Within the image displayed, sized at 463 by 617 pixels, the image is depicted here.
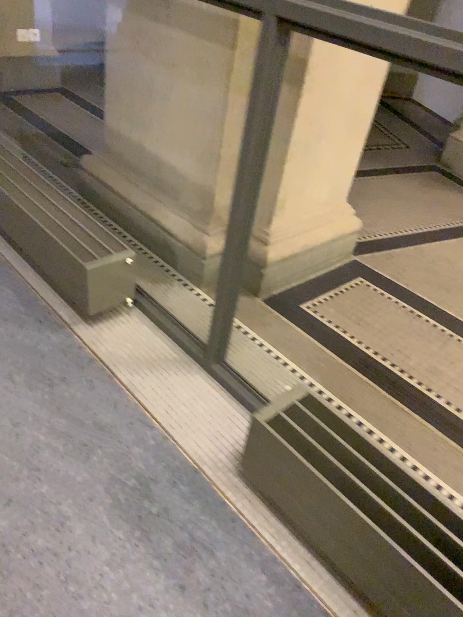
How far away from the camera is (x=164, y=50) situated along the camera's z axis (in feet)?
6.76

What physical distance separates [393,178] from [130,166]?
2069 mm

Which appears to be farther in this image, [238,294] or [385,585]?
[238,294]

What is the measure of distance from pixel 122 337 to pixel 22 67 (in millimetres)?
3100

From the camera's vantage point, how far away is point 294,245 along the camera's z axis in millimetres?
2256

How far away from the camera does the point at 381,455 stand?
4.20 ft

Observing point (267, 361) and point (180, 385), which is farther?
point (267, 361)

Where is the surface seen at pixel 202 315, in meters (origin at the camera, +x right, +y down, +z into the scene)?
(-0.11, 0.06, 2.08)

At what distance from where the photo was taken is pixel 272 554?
4.27 ft

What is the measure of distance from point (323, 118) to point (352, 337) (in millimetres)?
881

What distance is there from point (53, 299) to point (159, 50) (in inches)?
42.8

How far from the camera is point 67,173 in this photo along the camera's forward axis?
2.96 metres

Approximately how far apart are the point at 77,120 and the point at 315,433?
3214mm

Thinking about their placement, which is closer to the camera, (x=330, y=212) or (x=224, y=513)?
(x=224, y=513)

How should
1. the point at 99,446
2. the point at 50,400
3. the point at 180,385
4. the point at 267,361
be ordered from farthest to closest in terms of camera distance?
the point at 267,361 → the point at 180,385 → the point at 50,400 → the point at 99,446

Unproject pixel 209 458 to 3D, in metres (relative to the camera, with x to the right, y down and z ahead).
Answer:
(-0.06, 0.46, 1.51)

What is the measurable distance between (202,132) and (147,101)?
33 centimetres

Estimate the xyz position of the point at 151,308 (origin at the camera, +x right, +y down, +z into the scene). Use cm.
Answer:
(-30, 3, 194)

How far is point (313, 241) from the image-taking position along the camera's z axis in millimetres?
2328

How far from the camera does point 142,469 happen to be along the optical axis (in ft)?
4.72

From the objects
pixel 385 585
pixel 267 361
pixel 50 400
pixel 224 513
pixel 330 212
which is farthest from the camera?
pixel 330 212

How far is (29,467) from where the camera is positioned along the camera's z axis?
1.40 m

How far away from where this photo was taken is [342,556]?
1222mm
